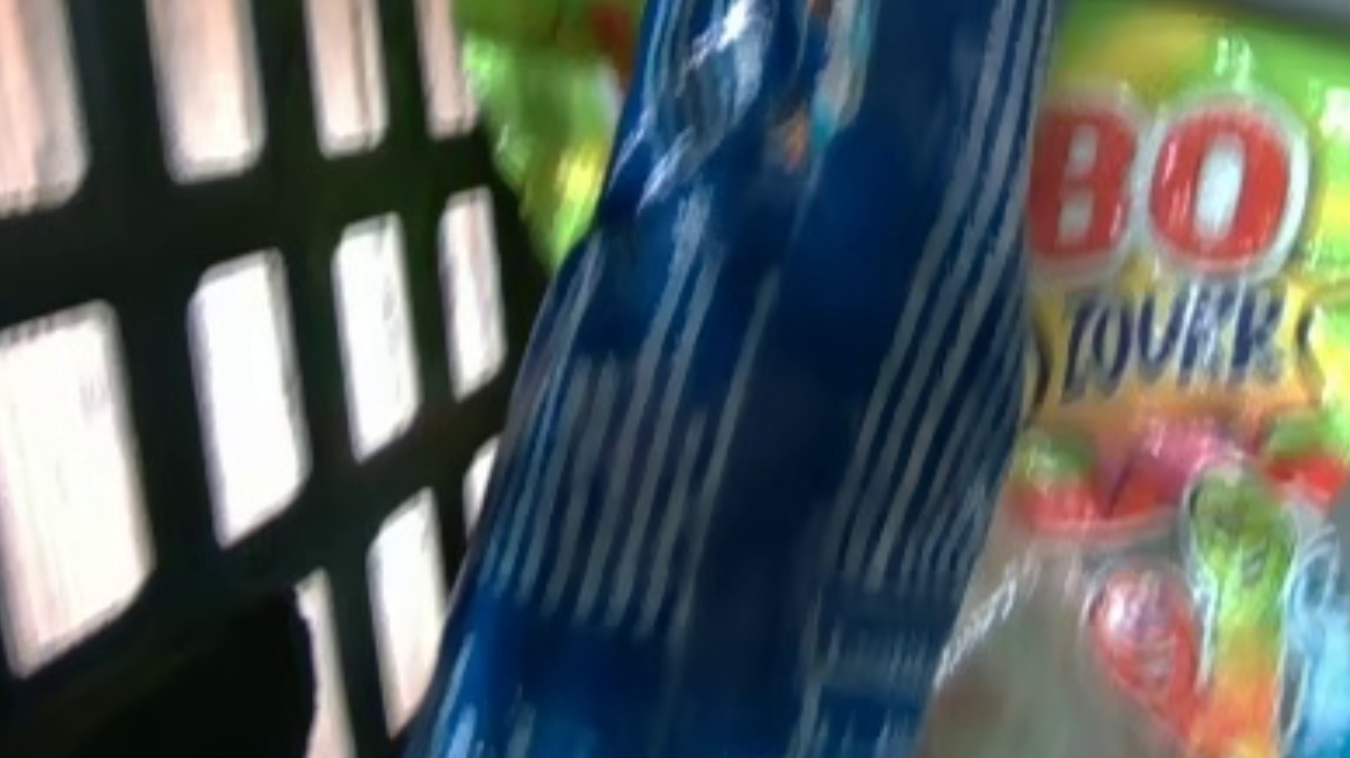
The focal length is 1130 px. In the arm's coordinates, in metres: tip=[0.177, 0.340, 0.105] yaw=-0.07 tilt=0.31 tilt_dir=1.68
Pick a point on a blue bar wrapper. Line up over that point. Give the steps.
Blue bar wrapper: pixel (770, 384)
Spot straight below the gripper: (843, 549)
Offset right in the image ≈ -0.007 m
Offset up in the image ≈ 0.018 m
Image right, in the arm's axes = (cos(yaw), sin(yaw)) = (cos(-0.07), sin(-0.07)) = (0.998, -0.070)
Image up, in the arm's axes = (-sin(yaw), cos(yaw)) = (0.070, 0.998)
Move = offset right × image right + offset up × image up = -0.007 × (0.998, -0.070) + 0.018 × (0.070, 0.998) = (-0.006, 0.018) m
Target = tip + move = (0.177, 0.340) + (-0.006, 0.018) = (0.171, 0.358) m
Length of the move = √((-0.006)² + 0.018²) = 0.019 m
Lined up before the move (within 0.02 m)? 0.019 < 0.02, so yes
